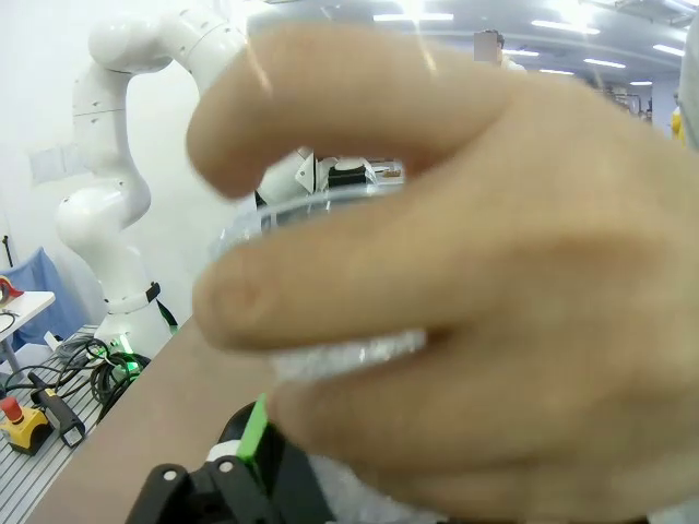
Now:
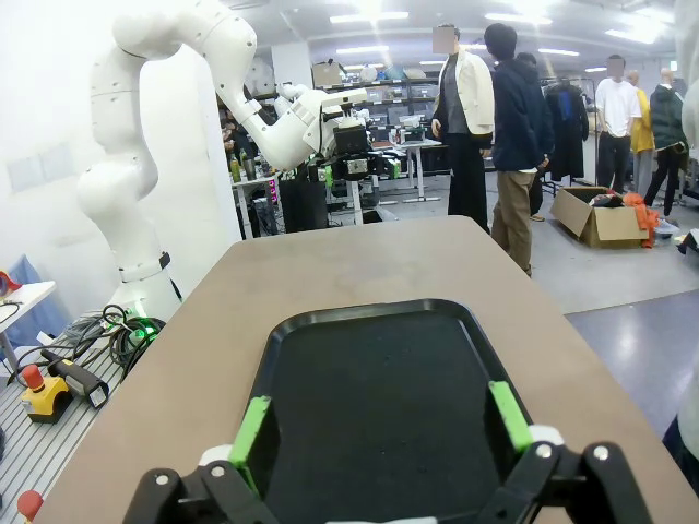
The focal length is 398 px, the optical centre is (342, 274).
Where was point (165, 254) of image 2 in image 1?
[154, 285]
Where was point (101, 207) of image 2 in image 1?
[80, 237]
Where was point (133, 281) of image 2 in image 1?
[119, 313]
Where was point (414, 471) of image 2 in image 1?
out of view
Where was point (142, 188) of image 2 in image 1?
[128, 215]
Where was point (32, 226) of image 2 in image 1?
[51, 219]
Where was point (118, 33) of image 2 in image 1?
[93, 49]
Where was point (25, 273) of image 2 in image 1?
[42, 267]
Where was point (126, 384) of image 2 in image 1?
[79, 453]
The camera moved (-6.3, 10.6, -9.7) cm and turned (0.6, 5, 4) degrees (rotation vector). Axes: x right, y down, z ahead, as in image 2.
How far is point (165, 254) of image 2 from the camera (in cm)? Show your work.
Same point in image 1: (154, 285)
Lens distortion: too large to triangulate
Depth ≈ 84.5 cm
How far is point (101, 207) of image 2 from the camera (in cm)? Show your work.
Same point in image 1: (80, 237)
Lens distortion: too large to triangulate
Depth ≈ 66.1 cm
